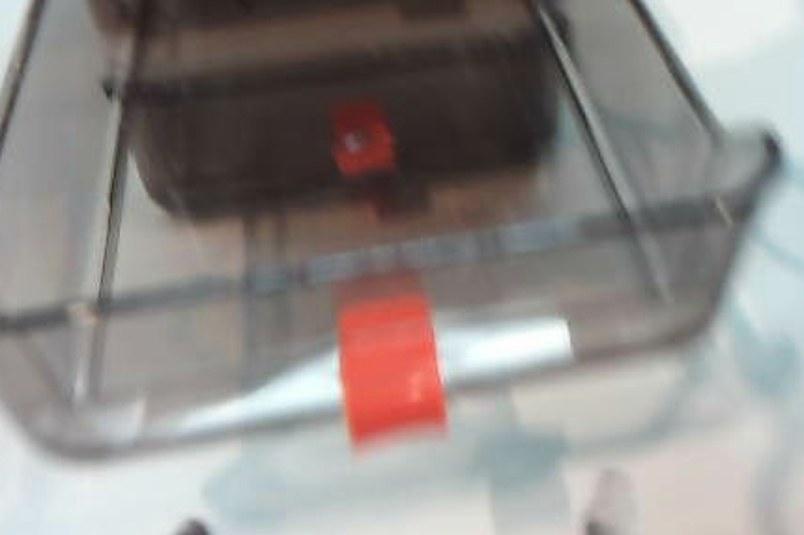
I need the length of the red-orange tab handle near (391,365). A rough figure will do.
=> Around 0.02 m.
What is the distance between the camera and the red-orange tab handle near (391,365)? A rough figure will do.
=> Around 0.13 m.
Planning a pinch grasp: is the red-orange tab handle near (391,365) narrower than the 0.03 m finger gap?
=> Yep.
